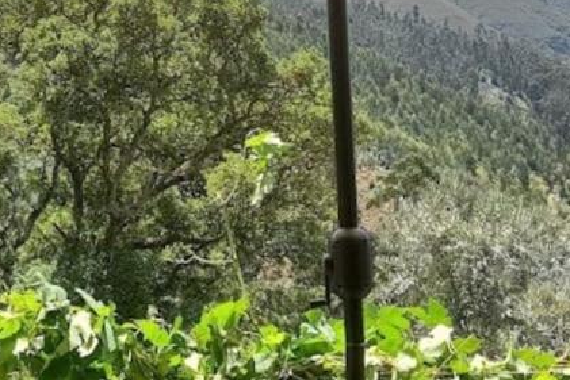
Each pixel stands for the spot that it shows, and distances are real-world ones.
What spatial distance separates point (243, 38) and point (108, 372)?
2985 mm

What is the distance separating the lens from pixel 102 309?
1637mm

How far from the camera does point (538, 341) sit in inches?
121

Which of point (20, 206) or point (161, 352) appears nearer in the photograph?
point (161, 352)

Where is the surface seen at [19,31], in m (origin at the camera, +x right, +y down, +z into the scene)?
(-1.19, -0.71, 4.92)

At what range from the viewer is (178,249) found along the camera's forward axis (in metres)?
3.74

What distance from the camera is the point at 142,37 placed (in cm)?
487

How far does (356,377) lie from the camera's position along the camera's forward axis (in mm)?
1396

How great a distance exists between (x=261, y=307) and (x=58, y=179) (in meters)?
1.72

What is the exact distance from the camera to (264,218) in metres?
3.45

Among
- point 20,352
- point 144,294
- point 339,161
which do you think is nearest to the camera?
point 339,161

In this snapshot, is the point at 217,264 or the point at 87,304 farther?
the point at 217,264

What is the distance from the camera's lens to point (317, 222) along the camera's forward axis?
3.59 meters

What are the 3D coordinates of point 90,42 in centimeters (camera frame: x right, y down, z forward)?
(-85, -64, 479)

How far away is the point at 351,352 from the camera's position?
1.40 m

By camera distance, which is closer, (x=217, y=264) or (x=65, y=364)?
(x=65, y=364)

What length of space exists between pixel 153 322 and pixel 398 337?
0.38m

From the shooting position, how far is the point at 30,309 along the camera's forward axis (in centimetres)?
164

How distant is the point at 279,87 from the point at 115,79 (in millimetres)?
829

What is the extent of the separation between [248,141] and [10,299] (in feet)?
1.93

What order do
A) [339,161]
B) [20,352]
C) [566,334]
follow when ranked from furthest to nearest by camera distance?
[566,334] > [20,352] > [339,161]

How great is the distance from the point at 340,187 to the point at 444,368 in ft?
1.48

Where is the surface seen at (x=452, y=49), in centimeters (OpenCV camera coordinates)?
(51, -43, 342)
